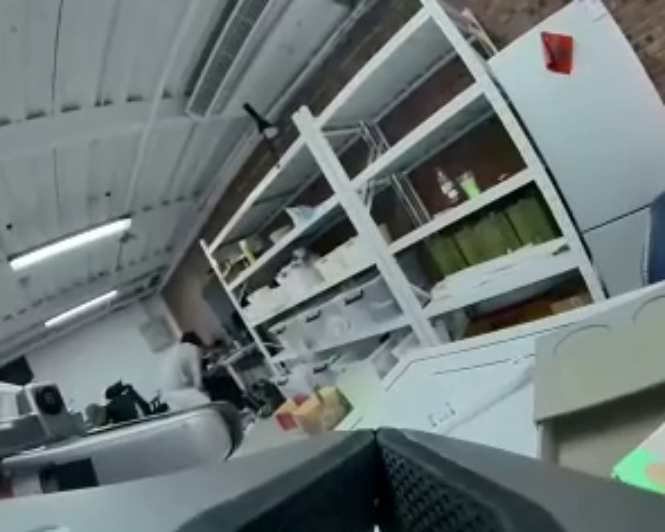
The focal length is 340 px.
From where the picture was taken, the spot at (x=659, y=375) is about 0.22 meters away.
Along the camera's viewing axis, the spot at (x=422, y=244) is 2.41 meters out.
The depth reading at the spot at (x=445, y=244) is 1.98 meters.
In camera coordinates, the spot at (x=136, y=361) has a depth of 5.32 meters.
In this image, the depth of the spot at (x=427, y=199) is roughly 2.34 meters.
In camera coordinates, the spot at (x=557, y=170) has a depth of 1.23 meters.
